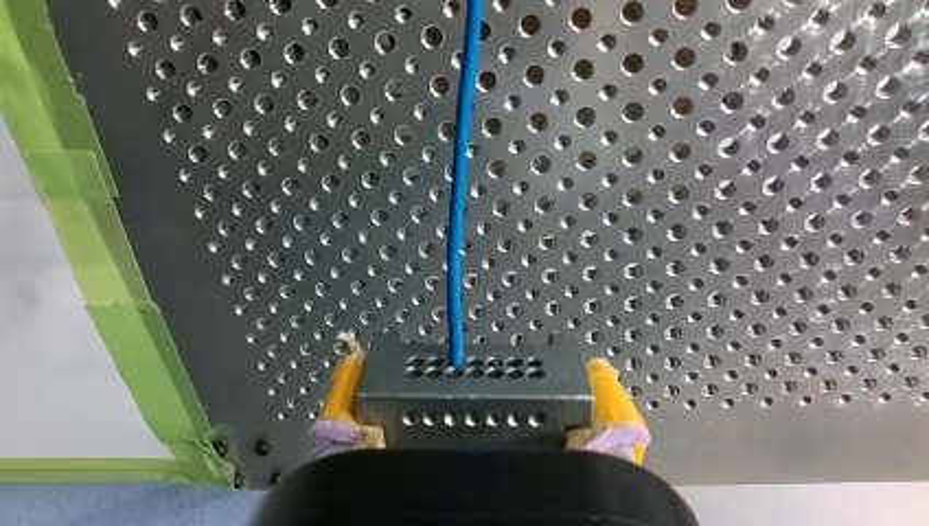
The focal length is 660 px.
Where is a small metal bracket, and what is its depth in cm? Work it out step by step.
Position in the image: (505, 402)
Edge pixels: (360, 391), (590, 394)
Apparent size = sqrt((590 - 360)^2 + (394 - 391)^2) = 230 px
Real size: about 3.9 cm
Depth = focal length * real size / apparent size = 660 * 3.9 / 230 = 11.2 cm
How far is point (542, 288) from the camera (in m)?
0.34
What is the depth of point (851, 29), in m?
0.26
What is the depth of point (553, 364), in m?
0.12
